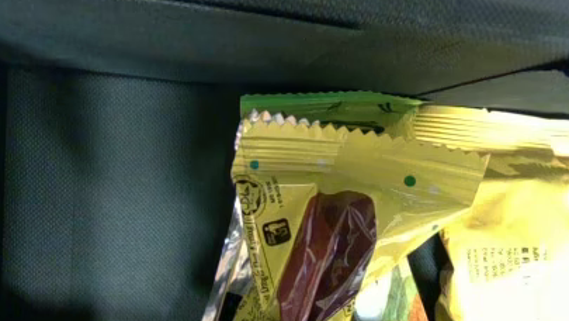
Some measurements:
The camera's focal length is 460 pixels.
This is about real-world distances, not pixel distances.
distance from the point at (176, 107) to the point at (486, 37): 92 millimeters
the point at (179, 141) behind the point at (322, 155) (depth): 50 millimeters
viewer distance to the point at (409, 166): 96 millimeters
